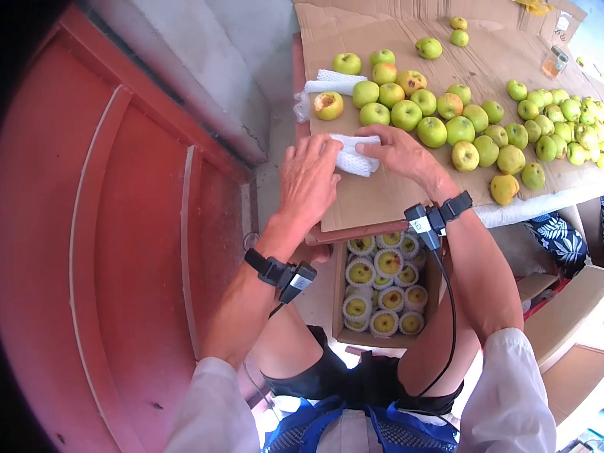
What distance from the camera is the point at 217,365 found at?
0.265 metres

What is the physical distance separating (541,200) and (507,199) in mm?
138

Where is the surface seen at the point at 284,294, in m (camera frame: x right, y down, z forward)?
(-0.029, 0.103, 0.344)

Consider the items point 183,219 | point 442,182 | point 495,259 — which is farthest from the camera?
point 183,219

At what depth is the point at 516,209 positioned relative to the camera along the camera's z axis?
0.316 meters

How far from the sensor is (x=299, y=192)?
322mm

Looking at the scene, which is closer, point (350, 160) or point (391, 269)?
point (350, 160)

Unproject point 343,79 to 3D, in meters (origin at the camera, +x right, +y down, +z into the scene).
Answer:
(0.086, -0.354, 0.470)

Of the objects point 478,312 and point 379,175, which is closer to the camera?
point 478,312

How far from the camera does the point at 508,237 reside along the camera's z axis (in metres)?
0.617

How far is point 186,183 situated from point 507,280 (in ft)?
2.367

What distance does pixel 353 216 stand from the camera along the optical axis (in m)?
0.414

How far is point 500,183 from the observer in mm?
302

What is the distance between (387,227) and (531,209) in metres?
0.339

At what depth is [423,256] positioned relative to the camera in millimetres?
661

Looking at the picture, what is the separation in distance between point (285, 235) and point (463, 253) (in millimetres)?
245

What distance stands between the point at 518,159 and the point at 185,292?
79.1 cm

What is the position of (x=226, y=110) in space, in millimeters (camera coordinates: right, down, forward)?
(-265, -383, 681)

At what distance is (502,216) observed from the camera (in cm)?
32.7

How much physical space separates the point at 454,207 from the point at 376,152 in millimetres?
149

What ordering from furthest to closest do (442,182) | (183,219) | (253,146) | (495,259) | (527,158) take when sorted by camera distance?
1. (253,146)
2. (183,219)
3. (527,158)
4. (442,182)
5. (495,259)

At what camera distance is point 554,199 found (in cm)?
28.0

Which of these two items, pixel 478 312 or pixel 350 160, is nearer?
pixel 478 312
